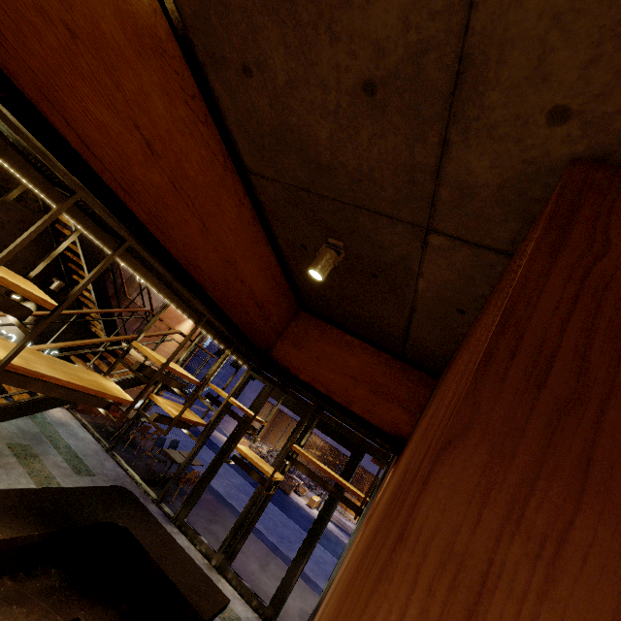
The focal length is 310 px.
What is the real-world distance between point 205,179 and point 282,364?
2565 mm

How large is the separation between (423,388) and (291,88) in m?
3.28

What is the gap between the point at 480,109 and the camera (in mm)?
1222

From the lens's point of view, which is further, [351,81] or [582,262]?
[351,81]

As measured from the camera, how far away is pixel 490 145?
1.31 m

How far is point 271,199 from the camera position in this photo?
104 inches

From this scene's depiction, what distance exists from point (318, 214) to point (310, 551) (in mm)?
6654

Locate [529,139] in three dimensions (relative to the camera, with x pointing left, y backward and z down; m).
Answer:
(-0.85, -1.21, -0.67)

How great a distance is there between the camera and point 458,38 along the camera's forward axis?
3.56 feet

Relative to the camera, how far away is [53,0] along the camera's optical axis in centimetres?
131

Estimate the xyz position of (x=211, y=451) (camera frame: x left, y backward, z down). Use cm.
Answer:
(516, -1609, 732)

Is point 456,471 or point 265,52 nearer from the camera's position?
point 456,471

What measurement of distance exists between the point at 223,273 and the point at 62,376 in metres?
1.42

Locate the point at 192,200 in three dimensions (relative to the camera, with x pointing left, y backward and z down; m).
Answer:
(0.86, -2.28, -0.81)

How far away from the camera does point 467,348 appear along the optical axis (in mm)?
1593

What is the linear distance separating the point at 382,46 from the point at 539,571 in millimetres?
1725

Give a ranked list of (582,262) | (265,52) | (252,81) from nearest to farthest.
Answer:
(582,262)
(265,52)
(252,81)

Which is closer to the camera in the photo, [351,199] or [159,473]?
[351,199]

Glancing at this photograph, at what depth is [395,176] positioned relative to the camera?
1.71 m

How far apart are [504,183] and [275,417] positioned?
1265 inches

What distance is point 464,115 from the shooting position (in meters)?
1.27

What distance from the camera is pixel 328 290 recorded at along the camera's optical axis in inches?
139

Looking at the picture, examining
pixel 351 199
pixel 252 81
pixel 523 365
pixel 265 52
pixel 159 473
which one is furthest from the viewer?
pixel 159 473
